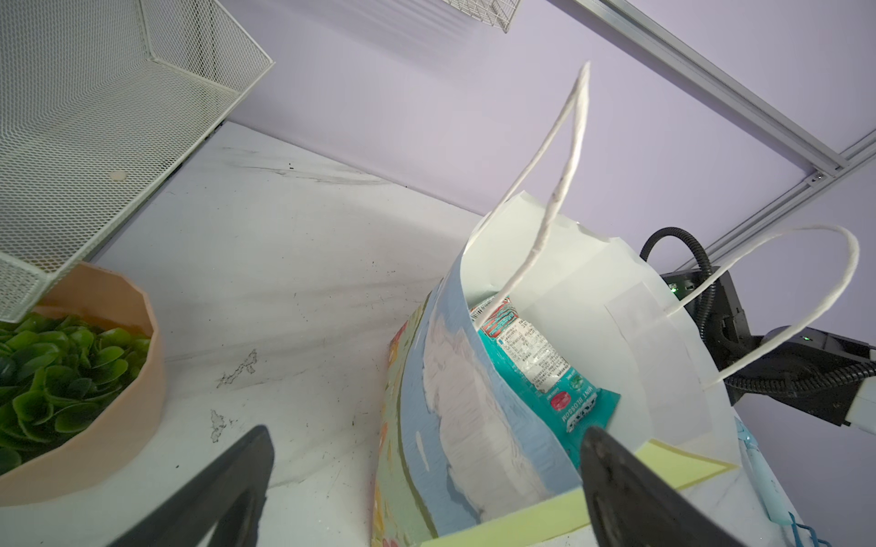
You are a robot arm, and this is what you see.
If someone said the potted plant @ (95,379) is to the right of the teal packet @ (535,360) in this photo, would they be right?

No

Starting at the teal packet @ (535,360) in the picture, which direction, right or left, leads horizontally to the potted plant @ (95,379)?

Left

